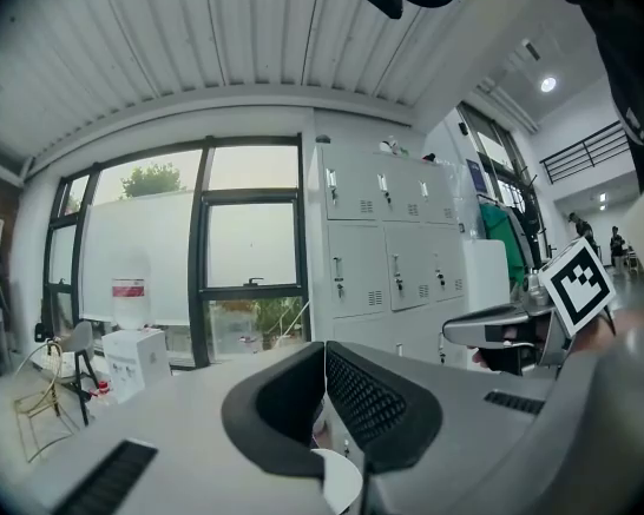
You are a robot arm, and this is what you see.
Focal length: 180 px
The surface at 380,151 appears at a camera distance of 0.99 metres.
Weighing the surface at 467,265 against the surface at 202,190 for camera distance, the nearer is the surface at 467,265.
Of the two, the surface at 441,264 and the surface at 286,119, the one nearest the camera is the surface at 441,264.
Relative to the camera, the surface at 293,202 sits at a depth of 1.66 metres.
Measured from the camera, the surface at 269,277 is 1.55 metres away.
